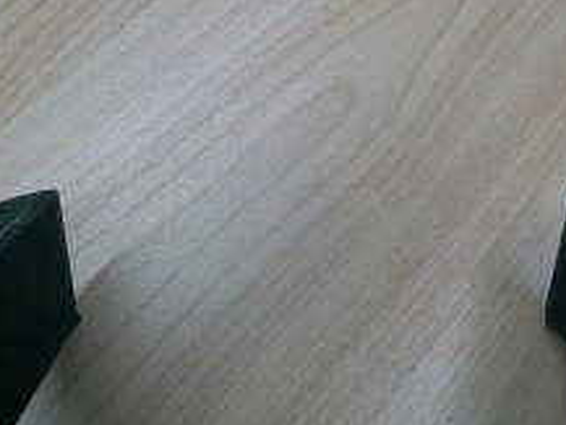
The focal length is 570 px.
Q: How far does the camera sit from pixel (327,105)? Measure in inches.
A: about 4.9 in
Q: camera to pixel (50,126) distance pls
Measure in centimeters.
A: about 12.1 cm
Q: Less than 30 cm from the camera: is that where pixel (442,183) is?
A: yes
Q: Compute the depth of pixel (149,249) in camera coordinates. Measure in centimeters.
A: about 11.0 cm
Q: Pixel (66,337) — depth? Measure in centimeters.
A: about 9.6 cm
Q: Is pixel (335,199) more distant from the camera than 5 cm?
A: yes
